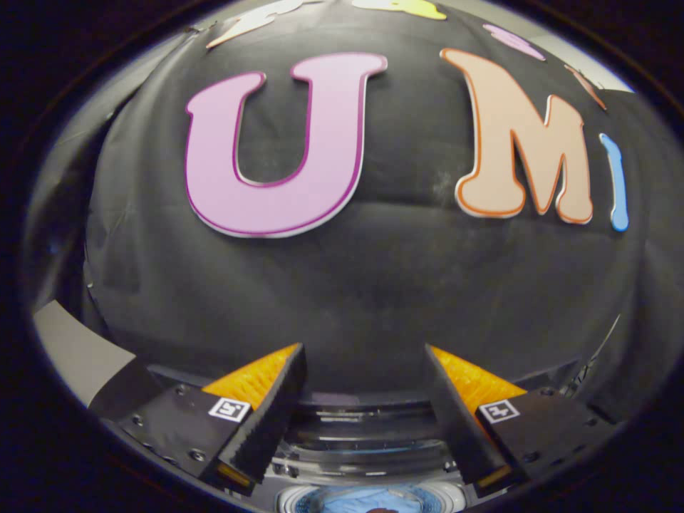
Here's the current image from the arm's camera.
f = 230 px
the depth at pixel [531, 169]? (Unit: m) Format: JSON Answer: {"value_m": 0.205}
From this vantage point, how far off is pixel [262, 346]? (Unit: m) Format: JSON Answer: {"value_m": 0.332}
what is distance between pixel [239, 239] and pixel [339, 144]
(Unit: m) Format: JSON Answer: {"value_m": 0.184}
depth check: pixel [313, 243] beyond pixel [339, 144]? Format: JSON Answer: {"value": true}
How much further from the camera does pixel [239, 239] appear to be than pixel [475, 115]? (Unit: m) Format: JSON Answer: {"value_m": 0.100}
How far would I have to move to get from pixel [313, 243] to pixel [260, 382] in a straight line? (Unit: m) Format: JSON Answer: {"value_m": 0.203}
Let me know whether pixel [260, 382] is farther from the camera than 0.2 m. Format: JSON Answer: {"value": false}
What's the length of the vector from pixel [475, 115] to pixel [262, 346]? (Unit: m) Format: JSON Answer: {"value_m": 0.472}
